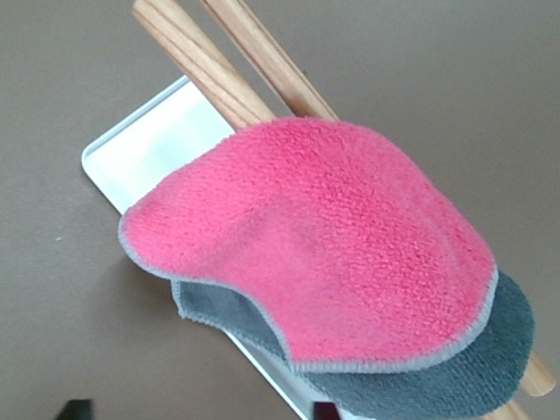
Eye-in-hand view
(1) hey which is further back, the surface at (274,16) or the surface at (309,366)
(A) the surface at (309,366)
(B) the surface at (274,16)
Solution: (B) the surface at (274,16)
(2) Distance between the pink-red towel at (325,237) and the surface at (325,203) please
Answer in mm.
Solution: 10 mm.
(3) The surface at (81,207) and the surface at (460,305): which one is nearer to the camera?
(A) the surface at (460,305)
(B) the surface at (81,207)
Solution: (A) the surface at (460,305)
